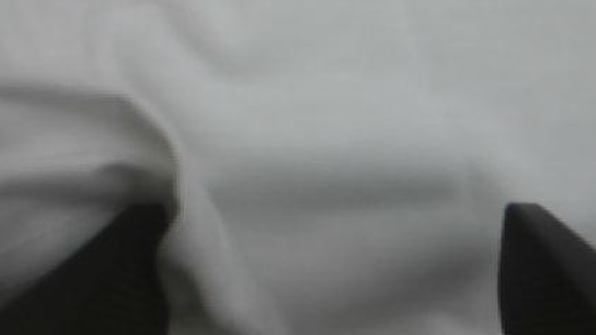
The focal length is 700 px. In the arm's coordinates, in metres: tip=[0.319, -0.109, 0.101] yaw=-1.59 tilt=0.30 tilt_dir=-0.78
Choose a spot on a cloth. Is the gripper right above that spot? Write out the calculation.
Cloth: at (334, 10)
Where the gripper would land: (320, 214)
Error right in the picture ~ 0.004 m
Error up in the picture ~ 0.040 m
Picture right, in the arm's axes = (cos(yaw), sin(yaw)) = (cos(-1.59), sin(-1.59)) = (-0.019, -1.000)
Picture up, in the arm's axes = (-sin(yaw), cos(yaw)) = (1.000, -0.019)
Move = error right * picture right + error up * picture up = 0.004 * (-0.019, -1.000) + 0.040 * (1.000, -0.019) = (0.040, -0.005) m
New position = tip + move = (0.319, -0.109) + (0.040, -0.005) = (0.359, -0.114) m
Distance to move = sqrt(0.040**2 + (-0.005)**2) = 0.040 m
Lined up (within 0.02 m)? 0.040 >= 0.02, so no
